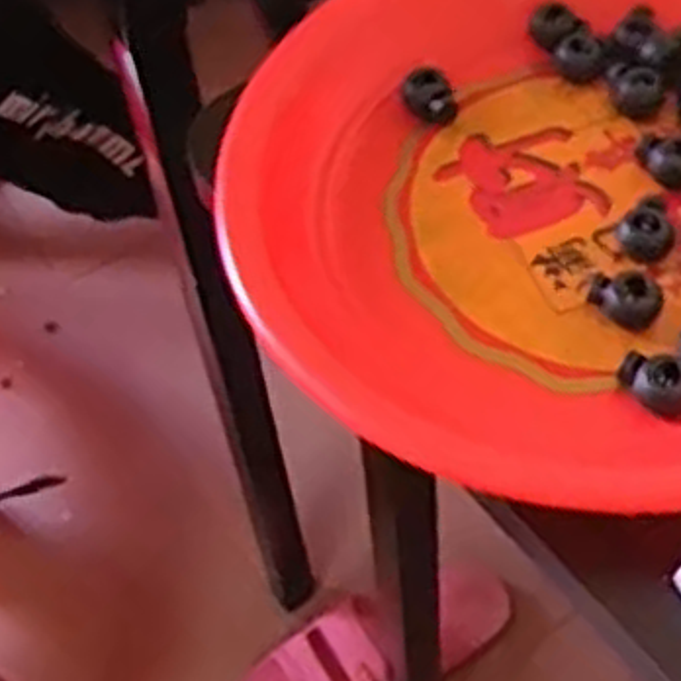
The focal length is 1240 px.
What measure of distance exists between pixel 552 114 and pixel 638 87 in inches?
1.22

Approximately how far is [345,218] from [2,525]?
0.798 meters

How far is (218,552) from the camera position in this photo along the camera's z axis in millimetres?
1116

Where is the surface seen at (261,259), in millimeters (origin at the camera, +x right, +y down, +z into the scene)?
(-24, -25, 375)

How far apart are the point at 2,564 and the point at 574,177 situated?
82.9 cm

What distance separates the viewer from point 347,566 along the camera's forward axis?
111.8 centimetres

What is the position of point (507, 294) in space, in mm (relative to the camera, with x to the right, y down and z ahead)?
(52, -14, 382)

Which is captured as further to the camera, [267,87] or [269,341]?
[267,87]

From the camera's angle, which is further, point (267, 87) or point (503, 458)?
point (267, 87)

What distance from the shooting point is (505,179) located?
0.409m

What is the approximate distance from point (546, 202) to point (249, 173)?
3.83 inches

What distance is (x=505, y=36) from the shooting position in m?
0.445

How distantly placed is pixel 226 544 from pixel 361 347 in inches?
30.53

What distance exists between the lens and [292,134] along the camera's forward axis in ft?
1.346

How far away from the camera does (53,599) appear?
3.628 feet

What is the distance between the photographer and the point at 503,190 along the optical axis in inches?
15.99

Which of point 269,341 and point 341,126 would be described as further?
point 341,126

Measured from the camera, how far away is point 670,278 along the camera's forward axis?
0.384m

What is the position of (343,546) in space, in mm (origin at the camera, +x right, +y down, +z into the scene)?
(4, 179, 1119)

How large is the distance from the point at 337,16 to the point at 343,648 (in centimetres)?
72.5

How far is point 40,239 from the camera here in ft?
4.590
